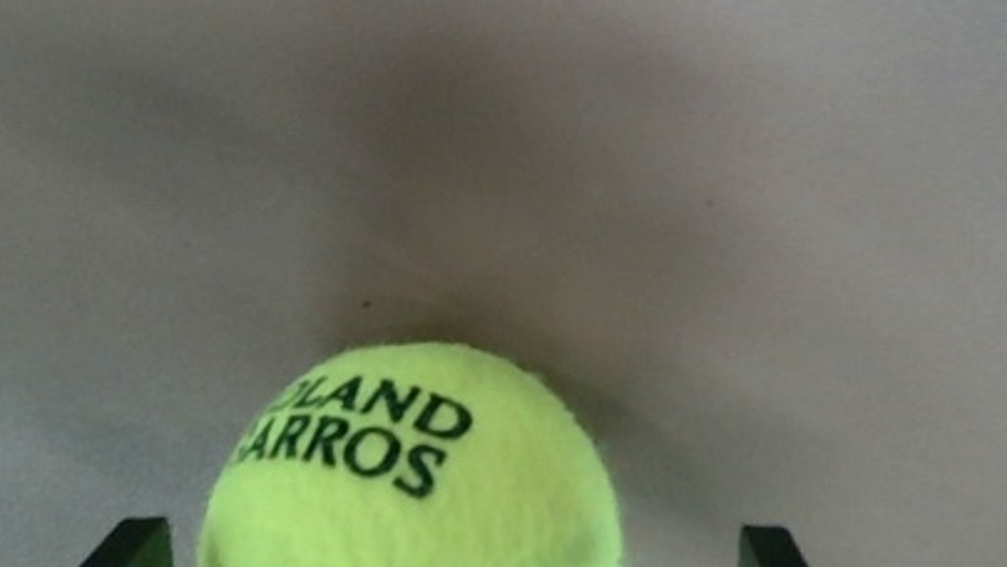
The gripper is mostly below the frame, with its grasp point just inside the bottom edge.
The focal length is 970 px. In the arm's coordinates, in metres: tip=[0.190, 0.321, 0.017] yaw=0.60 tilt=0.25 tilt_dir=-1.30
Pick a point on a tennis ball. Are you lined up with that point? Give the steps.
Tennis ball: pixel (411, 553)
Where the gripper would land: (465, 548)
Gap right in the picture ≈ -0.002 m
Gap up in the picture ≈ 0.024 m
Picture right, in the arm's axes = (cos(yaw), sin(yaw)) = (cos(0.60), sin(0.60)) = (0.825, 0.565)
Picture up, in the arm's axes = (-sin(yaw), cos(yaw)) = (-0.565, 0.825)
Move = gap right × picture right + gap up × picture up = -0.002 × (0.825, 0.565) + 0.024 × (-0.565, 0.825) = (-0.015, 0.019) m
Target = tip + move = (0.190, 0.321) + (-0.015, 0.019) = (0.175, 0.340) m
Distance to move = √((-0.015)² + 0.019²) = 0.024 m
Lined up (within 0.02 m)? 0.024 ≥ 0.02, so no
